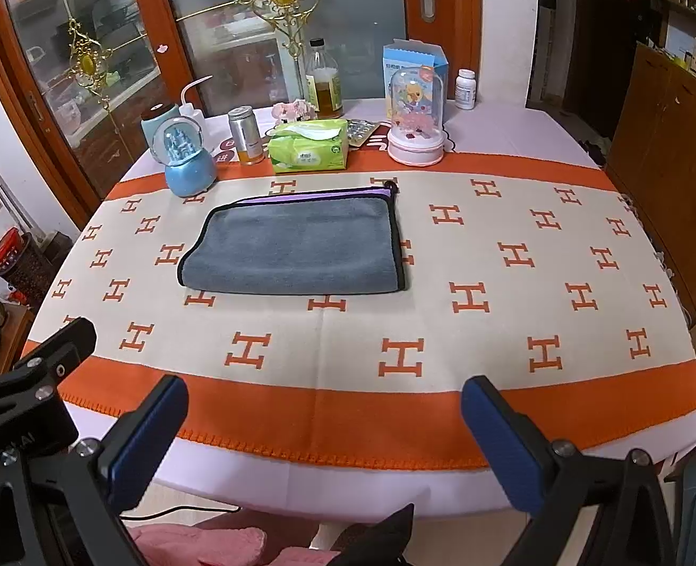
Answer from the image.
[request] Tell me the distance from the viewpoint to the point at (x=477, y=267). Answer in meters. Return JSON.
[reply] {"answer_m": 0.408}
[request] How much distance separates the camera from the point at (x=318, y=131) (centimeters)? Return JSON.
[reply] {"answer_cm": 52.1}
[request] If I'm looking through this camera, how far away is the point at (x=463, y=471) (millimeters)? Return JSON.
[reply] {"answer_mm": 262}
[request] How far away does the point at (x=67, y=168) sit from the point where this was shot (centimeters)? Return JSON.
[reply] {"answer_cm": 92.6}
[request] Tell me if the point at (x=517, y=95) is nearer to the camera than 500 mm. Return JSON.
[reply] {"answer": false}
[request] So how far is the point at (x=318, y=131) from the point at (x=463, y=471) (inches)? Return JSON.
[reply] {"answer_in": 21.3}
